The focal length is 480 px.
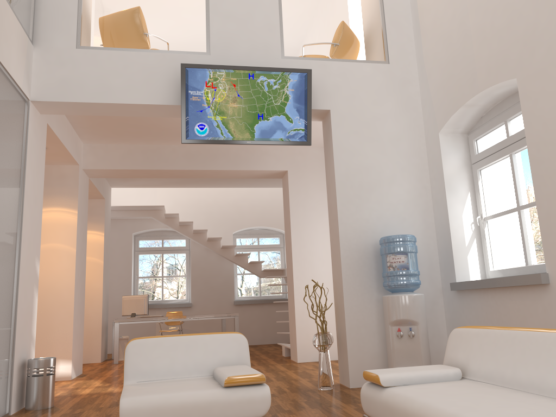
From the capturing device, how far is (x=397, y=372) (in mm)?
2851

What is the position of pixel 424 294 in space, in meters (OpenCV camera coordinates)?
(1.58, 0.92, 5.19)

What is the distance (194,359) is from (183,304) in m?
7.50

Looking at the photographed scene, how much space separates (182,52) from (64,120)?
2028 millimetres

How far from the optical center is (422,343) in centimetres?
461

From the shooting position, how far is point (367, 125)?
5.49 m

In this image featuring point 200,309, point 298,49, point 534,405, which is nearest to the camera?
point 534,405

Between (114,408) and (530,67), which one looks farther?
(114,408)

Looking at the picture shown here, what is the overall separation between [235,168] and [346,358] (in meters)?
3.74

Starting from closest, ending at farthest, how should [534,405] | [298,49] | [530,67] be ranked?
[534,405] → [530,67] → [298,49]

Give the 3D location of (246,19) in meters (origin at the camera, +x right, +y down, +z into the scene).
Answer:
(-0.36, -2.15, 5.49)

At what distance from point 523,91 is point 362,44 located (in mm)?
2267

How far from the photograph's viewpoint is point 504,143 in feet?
15.4

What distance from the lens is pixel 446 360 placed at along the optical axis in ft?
10.4

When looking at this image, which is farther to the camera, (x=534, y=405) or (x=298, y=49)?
(x=298, y=49)

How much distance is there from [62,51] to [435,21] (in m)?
4.03

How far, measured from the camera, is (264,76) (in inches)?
201

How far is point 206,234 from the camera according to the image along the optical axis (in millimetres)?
10632

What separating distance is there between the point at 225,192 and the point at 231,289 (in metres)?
2.30

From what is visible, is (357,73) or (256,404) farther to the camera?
(357,73)

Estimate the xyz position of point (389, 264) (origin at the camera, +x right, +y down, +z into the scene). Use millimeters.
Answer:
(1114, 558, 4830)

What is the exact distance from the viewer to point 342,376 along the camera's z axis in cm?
507

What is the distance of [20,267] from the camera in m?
4.54
